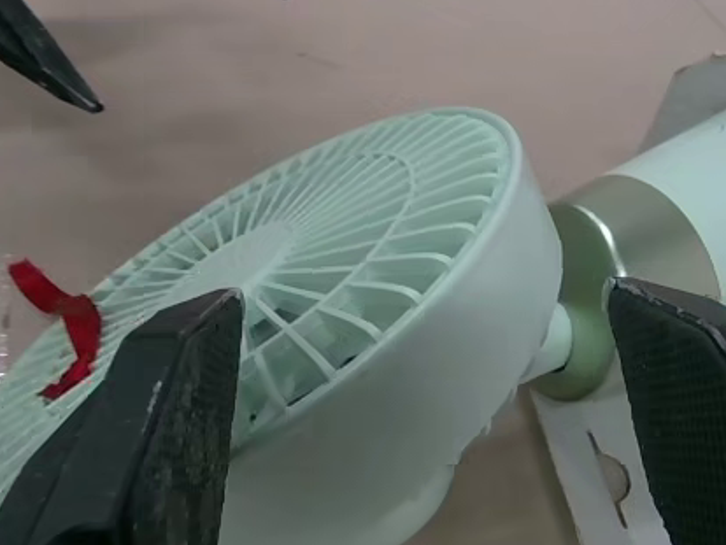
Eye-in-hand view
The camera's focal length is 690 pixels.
Question: Tell me whether pixel <718, 60> is closer to the camera than pixel <104, 139>. Return JSON.
Answer: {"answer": true}

Question: Tell me whether pixel <672, 305> is closer to the camera than pixel <241, 107>. Return JSON.
Answer: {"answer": true}

Question: Tell me whether pixel <623, 254> is closer to the camera than pixel <365, 381>. Return JSON.
Answer: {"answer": false}

Question: Is pixel <651, 316> less than 20 centimeters out from the lens? Return JSON.
Answer: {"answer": true}

Question: Find the distance between pixel <718, 60> and pixel <672, 305>. Measure in centimeters. Roughly is fine. Return JSON.
Answer: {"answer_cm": 17}

